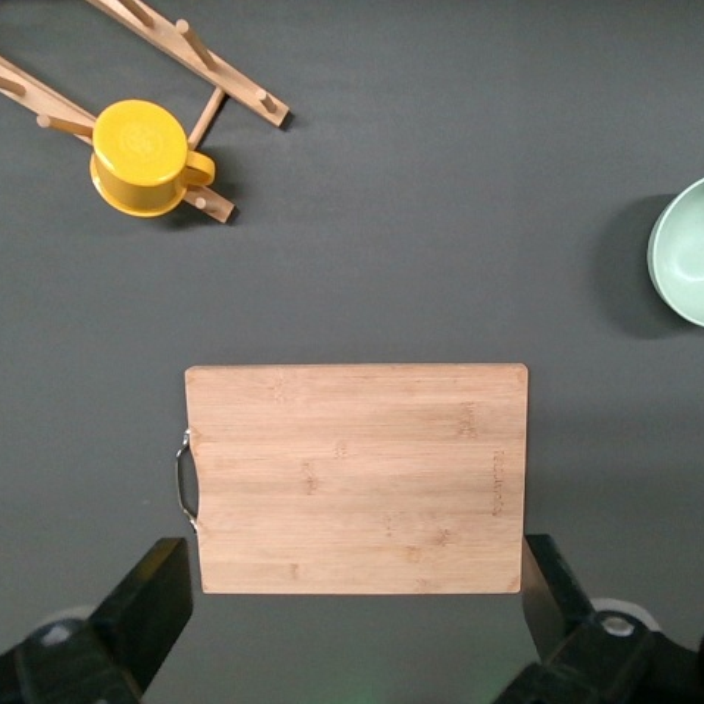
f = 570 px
1. I'm aiming for the wooden cutting board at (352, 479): left or right from here?
left
2. Determine the axial distance between the fingertips and the yellow cup. Report lengths in cm. A rough figure will do. Leave out the unit.
28
3. Based on the wrist camera, what up or down move of the end effector aligns it with the yellow cup, in cm? A rough figure will do. Leave out the unit. Count down as positive.
-19
4. How far left/right must the TCP travel to sit in line with the yellow cup, in cm? A rough figure will do. Leave out the unit. Use signs: + is right.
-18
